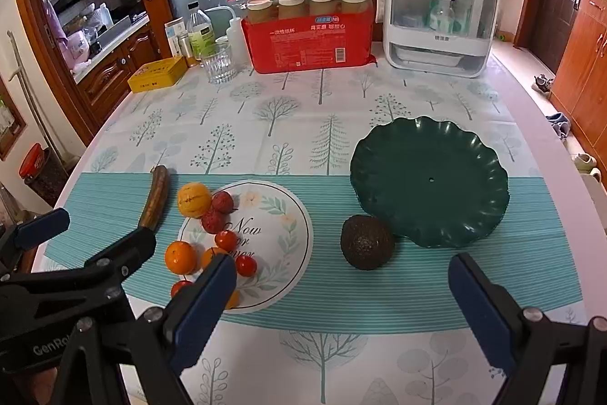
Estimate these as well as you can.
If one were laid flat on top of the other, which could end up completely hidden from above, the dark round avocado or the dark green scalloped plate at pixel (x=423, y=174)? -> The dark round avocado
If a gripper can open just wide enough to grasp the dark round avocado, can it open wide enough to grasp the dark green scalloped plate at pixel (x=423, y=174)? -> No
